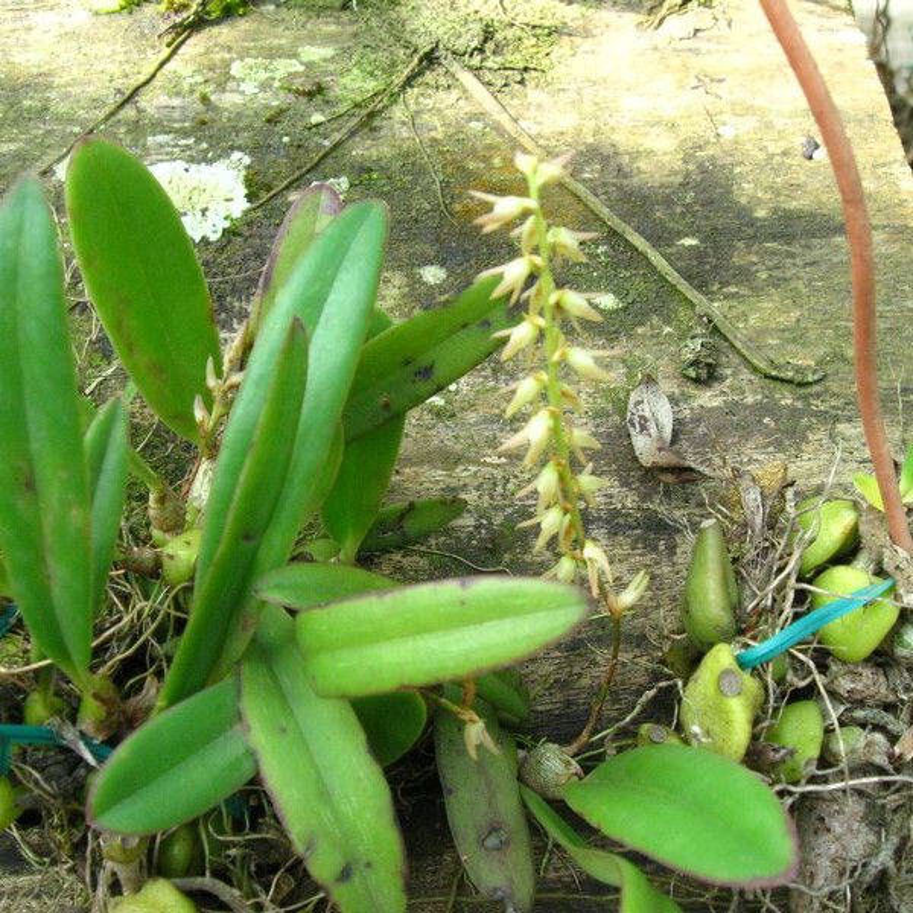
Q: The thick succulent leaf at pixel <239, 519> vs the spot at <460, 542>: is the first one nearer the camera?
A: Yes
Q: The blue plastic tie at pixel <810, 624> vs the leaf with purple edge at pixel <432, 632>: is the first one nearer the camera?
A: No
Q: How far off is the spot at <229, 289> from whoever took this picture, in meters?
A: 0.345m
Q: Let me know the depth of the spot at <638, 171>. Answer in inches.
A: 14.8in
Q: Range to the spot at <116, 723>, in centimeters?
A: 26.1cm
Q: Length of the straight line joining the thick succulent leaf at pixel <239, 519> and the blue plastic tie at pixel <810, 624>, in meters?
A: 0.091m
